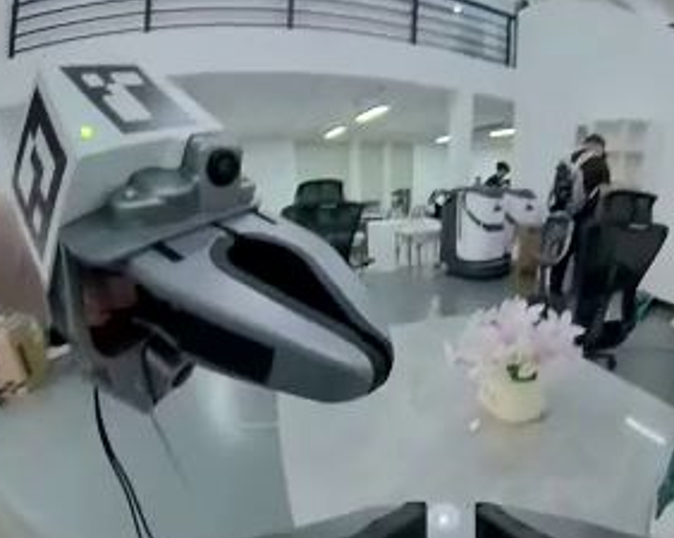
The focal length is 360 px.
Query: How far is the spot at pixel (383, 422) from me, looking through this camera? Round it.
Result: Roughly 23 in.
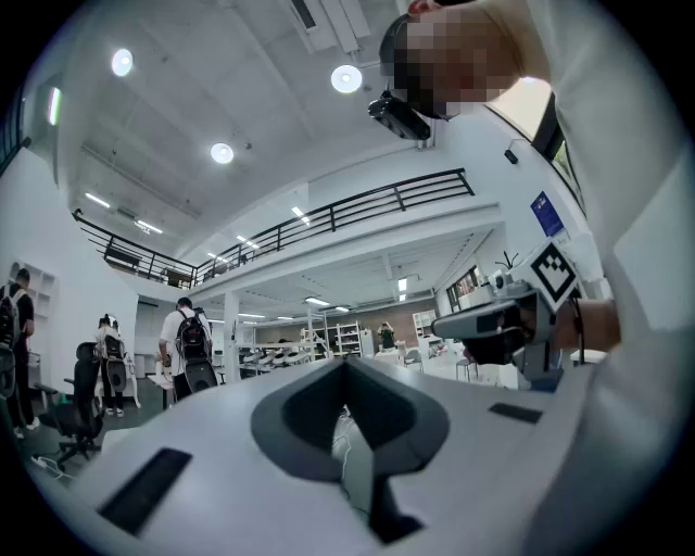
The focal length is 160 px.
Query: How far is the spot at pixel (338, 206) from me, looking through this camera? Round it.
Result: Roughly 123 in.
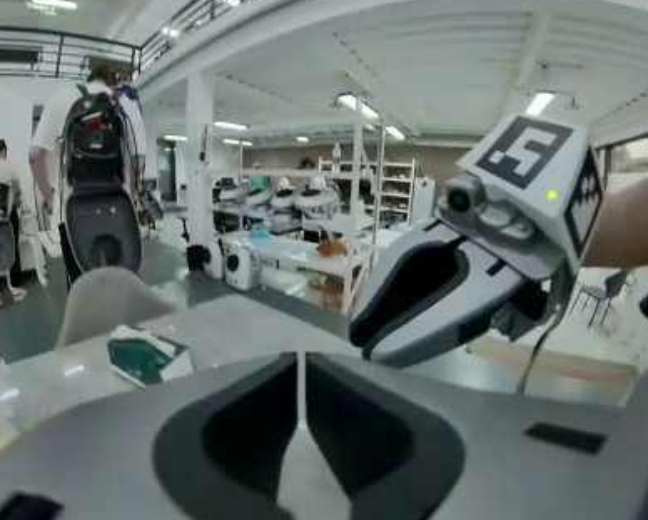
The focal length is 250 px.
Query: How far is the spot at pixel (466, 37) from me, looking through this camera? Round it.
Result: Roughly 69 in.
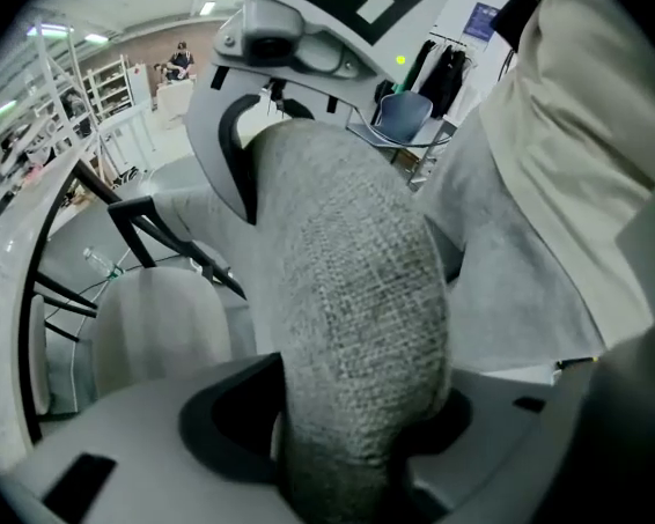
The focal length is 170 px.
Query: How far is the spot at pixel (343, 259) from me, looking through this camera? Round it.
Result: Roughly 4 in.
